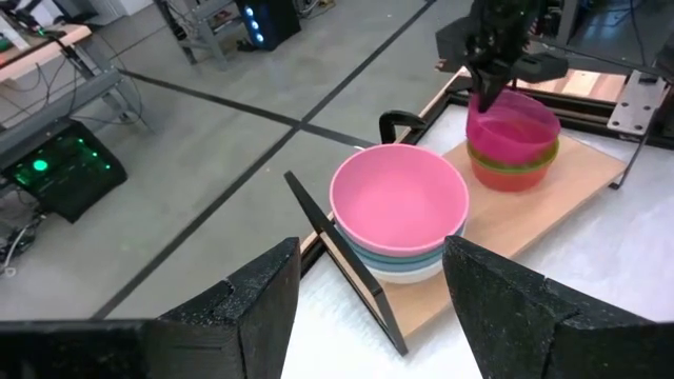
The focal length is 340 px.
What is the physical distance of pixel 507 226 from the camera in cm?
46.7

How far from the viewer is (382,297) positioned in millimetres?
304

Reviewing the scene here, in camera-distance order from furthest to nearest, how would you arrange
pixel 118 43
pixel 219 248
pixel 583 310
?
pixel 118 43 → pixel 219 248 → pixel 583 310

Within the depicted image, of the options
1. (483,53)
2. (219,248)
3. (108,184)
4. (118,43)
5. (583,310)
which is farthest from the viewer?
(118,43)

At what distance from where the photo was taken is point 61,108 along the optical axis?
2.088 metres

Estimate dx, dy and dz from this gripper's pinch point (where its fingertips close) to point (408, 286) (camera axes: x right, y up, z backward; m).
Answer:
(0.078, -0.104, -0.333)

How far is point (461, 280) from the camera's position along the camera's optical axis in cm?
9.2

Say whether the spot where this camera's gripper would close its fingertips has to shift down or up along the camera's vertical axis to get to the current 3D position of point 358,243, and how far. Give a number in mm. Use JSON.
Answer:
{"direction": "down", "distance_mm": 35}

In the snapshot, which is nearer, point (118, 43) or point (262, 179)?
point (262, 179)

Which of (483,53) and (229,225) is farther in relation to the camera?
(229,225)

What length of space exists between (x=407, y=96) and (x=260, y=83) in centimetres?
123.6

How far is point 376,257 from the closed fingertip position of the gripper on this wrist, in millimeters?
262

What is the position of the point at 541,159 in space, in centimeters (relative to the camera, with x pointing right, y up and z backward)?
(26.6, 4.4, -44.6)

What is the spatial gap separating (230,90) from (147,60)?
157.1 centimetres

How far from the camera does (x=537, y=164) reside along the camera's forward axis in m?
0.451

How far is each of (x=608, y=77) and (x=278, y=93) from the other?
7.235 feet

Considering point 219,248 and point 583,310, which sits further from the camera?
point 219,248

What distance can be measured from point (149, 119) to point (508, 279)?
10.559ft

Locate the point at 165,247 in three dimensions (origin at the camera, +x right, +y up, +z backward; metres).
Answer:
(-0.926, -0.294, -1.798)

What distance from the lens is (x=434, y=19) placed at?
2.720 m

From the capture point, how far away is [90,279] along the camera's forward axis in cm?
177.9

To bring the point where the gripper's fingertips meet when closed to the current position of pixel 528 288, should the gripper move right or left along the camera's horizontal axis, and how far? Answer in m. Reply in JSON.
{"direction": "right", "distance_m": 0.028}

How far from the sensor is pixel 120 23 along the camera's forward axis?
15.045 feet

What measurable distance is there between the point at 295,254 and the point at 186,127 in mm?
2763

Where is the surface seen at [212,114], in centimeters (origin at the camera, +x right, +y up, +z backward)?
(-97.9, 59.9, -259.6)

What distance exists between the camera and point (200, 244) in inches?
69.05

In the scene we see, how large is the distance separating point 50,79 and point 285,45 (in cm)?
179.4
